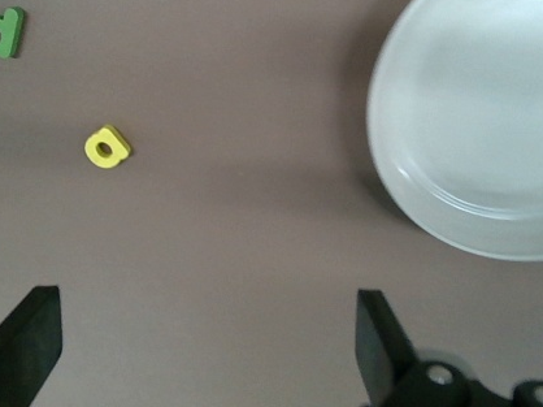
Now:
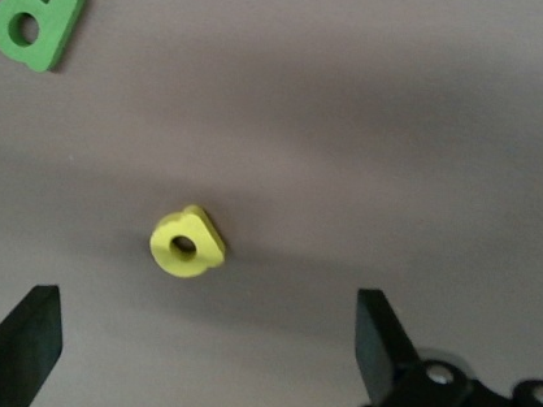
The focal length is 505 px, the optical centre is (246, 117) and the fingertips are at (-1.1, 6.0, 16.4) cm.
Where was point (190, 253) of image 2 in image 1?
[109, 152]
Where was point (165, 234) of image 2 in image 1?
[92, 142]
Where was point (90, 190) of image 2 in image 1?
[46, 123]
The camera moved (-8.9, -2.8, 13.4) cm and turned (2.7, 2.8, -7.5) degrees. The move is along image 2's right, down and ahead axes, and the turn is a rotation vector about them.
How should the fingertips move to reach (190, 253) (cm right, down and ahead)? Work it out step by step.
Match in image 1: (109, 152)
Lens distortion: small
Corrected for the turn = (109, 152) rotated by (-2.7, -2.8, 7.5) degrees = (77, 156)
Shift in x = 77 - 190 = -113 px
Pixels from centre = 77 - 246 = -169 px
Depth = (focal length * move right - pixels from centre * move ahead) / shift = (505 * (-8.9) - (-169) * 13.4) / (-113) = (-4494.5 - (-2264.6)) / (-113) = -2229.9 / (-113) = 19.7 cm
Right of the camera = (x - centre x) * depth / focal length = (190 - 246) * 19.7 / 505 = -2.2 cm
Down from the camera = (y - centre y) * depth / focal length = (253 - 117) * 19.7 / 505 = 5.3 cm
Offset = (right, down, depth) - fingertips = (-2.2, 5.3, 19.7) - (-1.1, 6.0, 16.4) = (-1.1, -0.7, 3.3) cm
Between the fingers? no
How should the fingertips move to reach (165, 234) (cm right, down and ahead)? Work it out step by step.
Match in image 1: (92, 142)
Lens distortion: small
Corrected for the turn = (92, 142) rotated by (-2.7, -2.8, 7.5) degrees = (61, 144)
Shift in x = 61 - 165 = -104 px
Pixels from centre = 61 - 246 = -185 px
Depth = (focal length * move right - pixels from centre * move ahead) / shift = (505 * (-8.9) - (-185) * 13.4) / (-104) = (-4494.5 - (-2479)) / (-104) = -2015.5 / (-104) = 19.4 cm
Right of the camera = (x - centre x) * depth / focal length = (165 - 246) * 19.4 / 505 = -3.1 cm
Down from the camera = (y - centre y) * depth / focal length = (234 - 117) * 19.4 / 505 = 4.5 cm
Offset = (right, down, depth) - fingertips = (-3.1, 4.5, 19.4) - (-1.1, 6.0, 16.4) = (-2.0, -1.5, 3.0) cm
Between the fingers? no
